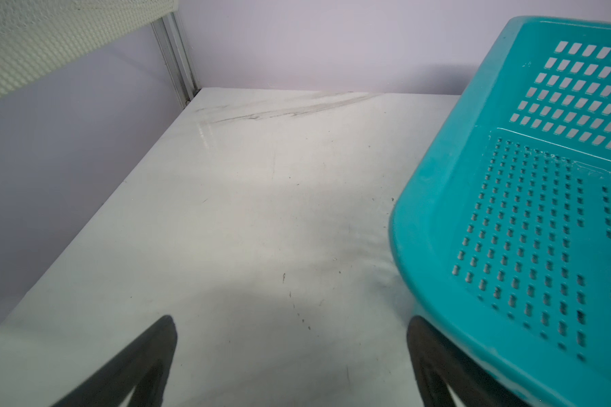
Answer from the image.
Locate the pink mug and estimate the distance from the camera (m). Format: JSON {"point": null, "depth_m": null}
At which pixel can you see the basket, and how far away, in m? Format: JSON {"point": [521, 210], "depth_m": 0.206}
